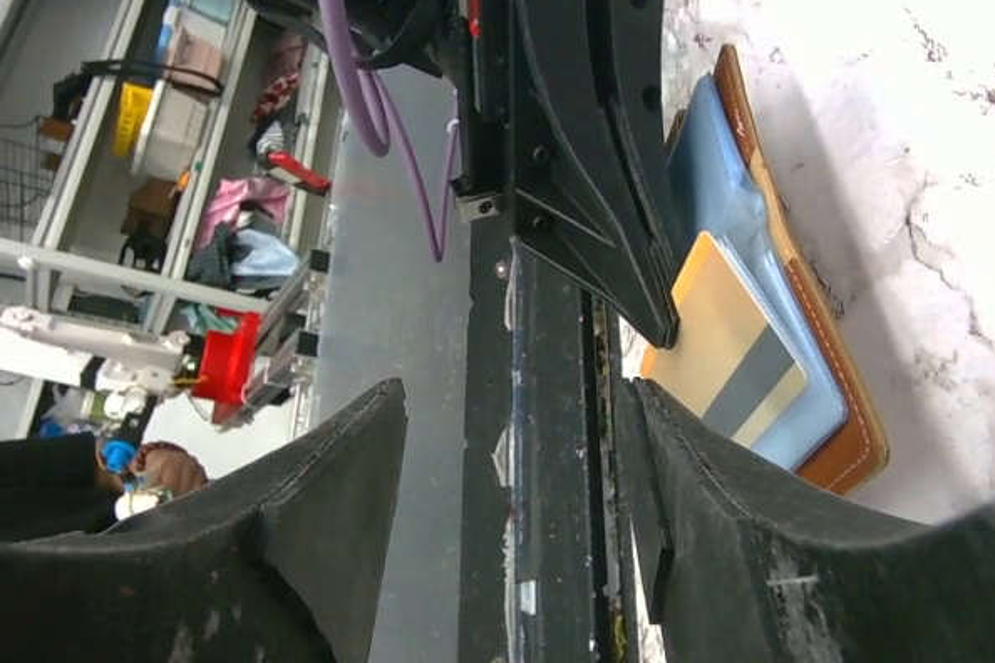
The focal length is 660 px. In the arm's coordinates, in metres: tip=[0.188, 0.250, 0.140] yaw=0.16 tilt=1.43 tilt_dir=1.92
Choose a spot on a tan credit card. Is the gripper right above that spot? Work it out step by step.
Tan credit card: at (731, 369)
Going straight down, the gripper lands at: (844, 468)
Offset right in the image ≈ 0.004 m
Offset up in the image ≈ 0.021 m
Image right, in the arm's axes = (cos(yaw), sin(yaw)) = (cos(0.16), sin(0.16)) = (0.987, 0.159)
Image up, in the arm's axes = (-sin(yaw), cos(yaw)) = (-0.159, 0.987)
Move = offset right × image right + offset up × image up = 0.004 × (0.987, 0.159) + 0.021 × (-0.159, 0.987) = (0.001, 0.021) m
New position = tip + move = (0.188, 0.250) + (0.001, 0.021) = (0.189, 0.271) m
Length of the move = √(0.001² + 0.021²) = 0.021 m
Lined up (within 0.02 m)? 0.021 ≥ 0.02, so no
